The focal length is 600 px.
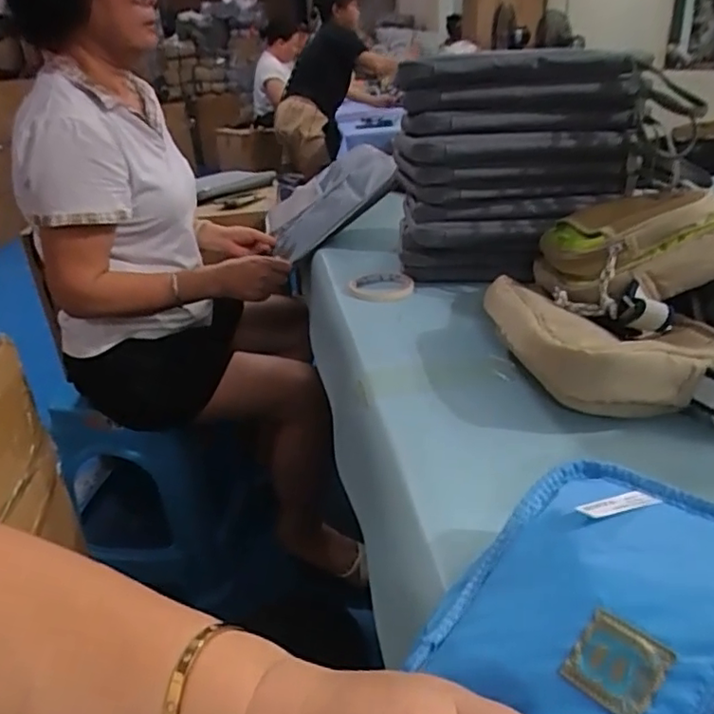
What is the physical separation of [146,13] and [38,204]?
32.1 centimetres

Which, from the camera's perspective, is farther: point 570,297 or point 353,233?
point 353,233

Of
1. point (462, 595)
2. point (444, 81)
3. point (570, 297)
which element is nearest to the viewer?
point (462, 595)

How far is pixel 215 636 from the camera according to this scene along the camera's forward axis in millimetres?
275

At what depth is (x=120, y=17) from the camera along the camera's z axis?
2.830ft

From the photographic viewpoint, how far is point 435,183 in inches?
28.59

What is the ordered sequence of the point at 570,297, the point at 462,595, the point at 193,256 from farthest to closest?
the point at 193,256, the point at 570,297, the point at 462,595

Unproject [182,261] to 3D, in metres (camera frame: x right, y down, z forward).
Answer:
(-0.307, -0.169, 1.052)

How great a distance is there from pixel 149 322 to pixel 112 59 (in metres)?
0.417

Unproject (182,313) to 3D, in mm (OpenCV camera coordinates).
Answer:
(-312, -78, 1066)

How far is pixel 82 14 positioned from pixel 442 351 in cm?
71.7

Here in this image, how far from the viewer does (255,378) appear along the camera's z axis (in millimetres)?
1092

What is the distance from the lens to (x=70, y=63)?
0.893 metres

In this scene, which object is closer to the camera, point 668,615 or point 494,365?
point 668,615

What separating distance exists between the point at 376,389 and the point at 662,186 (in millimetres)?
441

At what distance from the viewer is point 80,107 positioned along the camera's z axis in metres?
0.845

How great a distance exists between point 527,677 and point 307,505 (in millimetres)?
980

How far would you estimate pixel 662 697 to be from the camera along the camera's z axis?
0.804ft

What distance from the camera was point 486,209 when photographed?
74.7 cm

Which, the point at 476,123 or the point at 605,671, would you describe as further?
the point at 476,123

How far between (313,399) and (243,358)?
6.01 inches

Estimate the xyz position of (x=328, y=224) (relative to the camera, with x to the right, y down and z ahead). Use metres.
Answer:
(-0.050, -0.232, 1.046)

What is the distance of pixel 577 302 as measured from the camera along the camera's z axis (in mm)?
551
